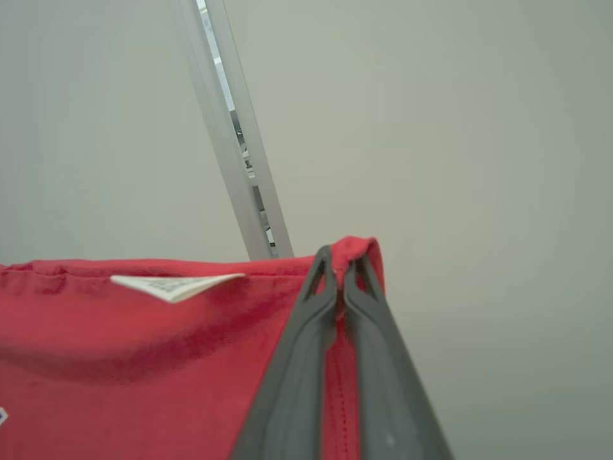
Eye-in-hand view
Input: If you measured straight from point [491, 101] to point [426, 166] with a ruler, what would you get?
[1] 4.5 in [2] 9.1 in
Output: [1]
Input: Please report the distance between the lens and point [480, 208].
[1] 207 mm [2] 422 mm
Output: [2]
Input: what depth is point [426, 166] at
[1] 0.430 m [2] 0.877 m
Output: [1]
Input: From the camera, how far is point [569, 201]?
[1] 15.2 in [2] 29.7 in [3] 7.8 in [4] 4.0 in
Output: [1]
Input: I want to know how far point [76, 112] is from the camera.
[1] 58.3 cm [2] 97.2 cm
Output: [1]
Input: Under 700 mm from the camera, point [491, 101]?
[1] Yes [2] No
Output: [1]
